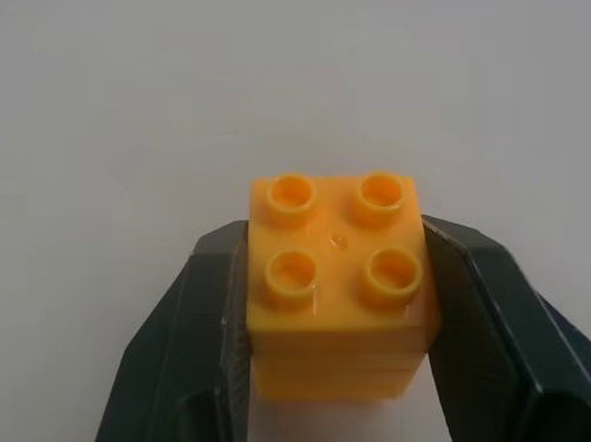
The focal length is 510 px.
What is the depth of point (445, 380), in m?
0.080
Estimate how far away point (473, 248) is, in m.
0.074
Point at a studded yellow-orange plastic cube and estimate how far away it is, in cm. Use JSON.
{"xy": [339, 287], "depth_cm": 8.3}
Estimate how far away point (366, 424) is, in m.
0.096
